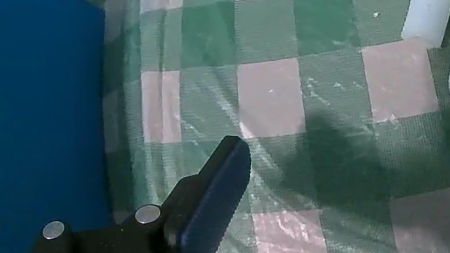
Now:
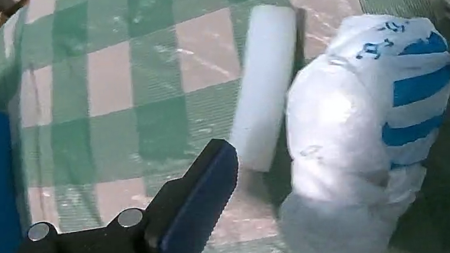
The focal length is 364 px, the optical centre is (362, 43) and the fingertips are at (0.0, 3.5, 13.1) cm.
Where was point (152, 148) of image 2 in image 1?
[312, 29]
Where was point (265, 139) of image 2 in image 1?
[441, 19]
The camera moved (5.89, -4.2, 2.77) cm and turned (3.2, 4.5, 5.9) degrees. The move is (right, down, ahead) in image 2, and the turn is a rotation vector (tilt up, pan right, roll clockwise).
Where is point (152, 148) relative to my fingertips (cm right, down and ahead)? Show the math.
In image 1: (312, 29)
Lens distortion: too large to triangulate
Depth by eye ≈ 14.2 cm
Right of the camera ≈ -9.7 cm
Down from the camera ≈ 4.8 cm
From the fingertips = (right, down, depth) - fingertips = (-9.7, 4.8, 14.2) - (0.0, 3.5, 13.1) = (-9.7, 1.3, 1.1) cm
If I closed now, would that point be between the fingertips? no
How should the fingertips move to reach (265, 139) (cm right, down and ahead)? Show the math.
In image 1: (441, 19)
Lens distortion: small
Corrected for the turn = (441, 19) rotated by (-3.2, -4.5, -5.9) degrees = (410, 33)
Shift in x = 410 - 265 = 145 px
Pixels from centre = 410 - 362 = 48 px
Depth = (focal length × move right - pixels from centre × move ahead) / shift = (364 × 5.89 - 48 × 2.77) / 145 = (2143.96 - 132.96) / 145 = 2011 / 145 = 13.9 cm
Right of the camera ≈ -3.9 cm
Down from the camera ≈ 3.9 cm
From the fingertips = (right, down, depth) - fingertips = (-3.9, 3.9, 13.9) - (0.0, 3.5, 13.1) = (-3.9, 0.4, 0.8) cm
If I closed now, would that point be between the fingertips? maybe
